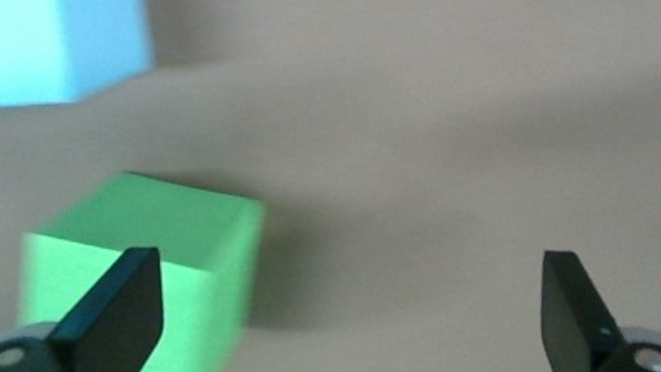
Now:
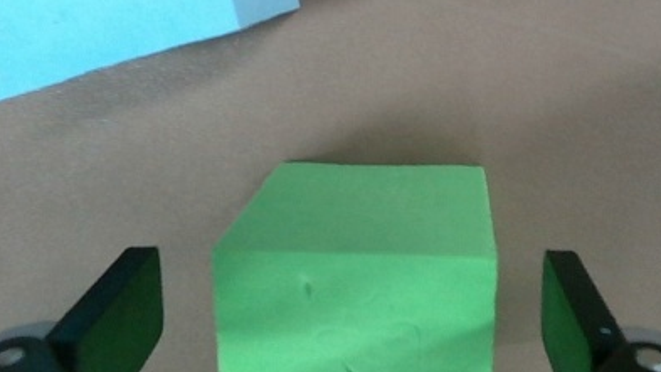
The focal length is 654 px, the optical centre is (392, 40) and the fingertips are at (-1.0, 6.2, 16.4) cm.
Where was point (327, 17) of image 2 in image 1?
[165, 78]
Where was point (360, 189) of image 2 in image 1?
[157, 203]
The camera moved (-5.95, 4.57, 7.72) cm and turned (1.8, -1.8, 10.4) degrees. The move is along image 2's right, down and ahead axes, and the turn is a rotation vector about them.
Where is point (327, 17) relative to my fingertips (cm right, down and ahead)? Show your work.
In image 1: (165, 78)
Lens distortion: small
With the camera's turn undone = (165, 78) rotated by (-1.8, 1.8, -10.4) degrees = (199, 136)
Disparity in x = 199 - 327 = -128 px
Pixels from centre = 199 - 392 = -193 px
Depth = (focal length * move right - pixels from centre * move ahead) / disparity = (654 * (-5.95) - (-193) * 7.72) / (-128) = (-3891.3 - (-1489.96)) / (-128) = -2401.34 / (-128) = 18.8 cm
Right of the camera = (x - centre x) * depth / focal length = (327 - 392) * 18.8 / 654 = -1.9 cm
Down from the camera = (y - centre y) * depth / focal length = (17 - 40) * 18.8 / 654 = -0.7 cm
Offset = (right, down, depth) - fingertips = (-1.9, -0.7, 18.8) - (-1.0, 6.2, 16.4) = (-0.9, -6.9, 2.4) cm
Between the fingers? no
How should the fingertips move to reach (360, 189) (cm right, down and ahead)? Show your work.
In image 1: (157, 203)
Lens distortion: small
With the camera's turn undone = (157, 203) rotated by (-1.8, 1.8, -10.4) degrees = (213, 261)
Disparity in x = 213 - 360 = -147 px
Pixels from centre = 213 - 392 = -179 px
Depth = (focal length * move right - pixels from centre * move ahead) / disparity = (654 * (-5.95) - (-179) * 7.72) / (-147) = (-3891.3 - (-1381.88)) / (-147) = -2509.42 / (-147) = 17.1 cm
Right of the camera = (x - centre x) * depth / focal length = (360 - 392) * 17.1 / 654 = -0.8 cm
Down from the camera = (y - centre y) * depth / focal length = (189 - 40) * 17.1 / 654 = 3.9 cm
Offset = (right, down, depth) - fingertips = (-0.8, 3.9, 17.1) - (-1.0, 6.2, 16.4) = (0.2, -2.3, 0.7) cm
Between the fingers? no
